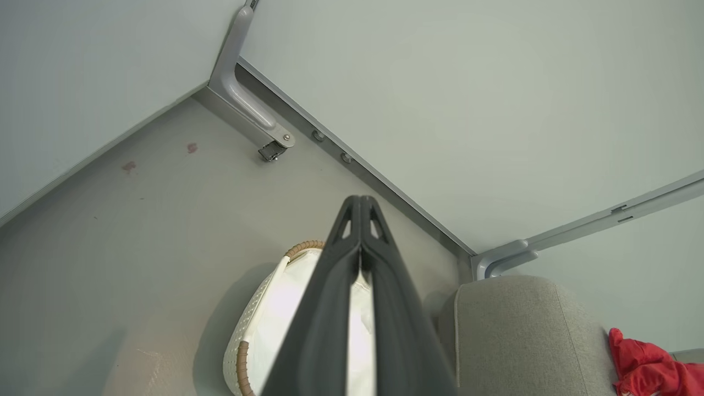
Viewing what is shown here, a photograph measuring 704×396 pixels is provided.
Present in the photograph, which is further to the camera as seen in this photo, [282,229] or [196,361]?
[282,229]

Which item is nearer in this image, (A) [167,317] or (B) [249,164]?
(A) [167,317]

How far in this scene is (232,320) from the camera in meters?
0.43

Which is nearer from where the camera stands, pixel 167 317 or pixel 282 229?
pixel 167 317

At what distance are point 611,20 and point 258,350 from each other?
0.76 meters

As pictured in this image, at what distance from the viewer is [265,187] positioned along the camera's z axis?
590 mm

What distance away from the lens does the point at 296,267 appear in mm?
429

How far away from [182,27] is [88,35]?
0.444 ft

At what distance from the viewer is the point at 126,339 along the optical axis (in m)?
0.34

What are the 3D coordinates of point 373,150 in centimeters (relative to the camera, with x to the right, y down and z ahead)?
(5.6, -10.2, 71.2)

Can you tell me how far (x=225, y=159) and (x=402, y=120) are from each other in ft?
1.33

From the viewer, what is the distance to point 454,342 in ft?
1.90

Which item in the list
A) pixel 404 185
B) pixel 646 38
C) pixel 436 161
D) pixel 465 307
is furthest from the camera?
pixel 404 185

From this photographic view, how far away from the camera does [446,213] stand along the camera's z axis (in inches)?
31.67

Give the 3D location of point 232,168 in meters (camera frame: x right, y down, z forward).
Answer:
(-0.252, -0.044, 0.561)

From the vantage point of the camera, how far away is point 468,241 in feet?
2.86

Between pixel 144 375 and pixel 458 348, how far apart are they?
555 millimetres

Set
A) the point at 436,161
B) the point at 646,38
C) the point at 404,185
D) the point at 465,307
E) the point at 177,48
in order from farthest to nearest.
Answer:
the point at 404,185
the point at 436,161
the point at 465,307
the point at 646,38
the point at 177,48

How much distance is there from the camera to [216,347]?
40.0cm

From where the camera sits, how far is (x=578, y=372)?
0.41 m

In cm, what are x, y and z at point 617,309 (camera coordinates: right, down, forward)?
(96.2, 43.8, 92.5)

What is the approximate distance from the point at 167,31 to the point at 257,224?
1.137ft

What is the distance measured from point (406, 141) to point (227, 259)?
18.76 inches
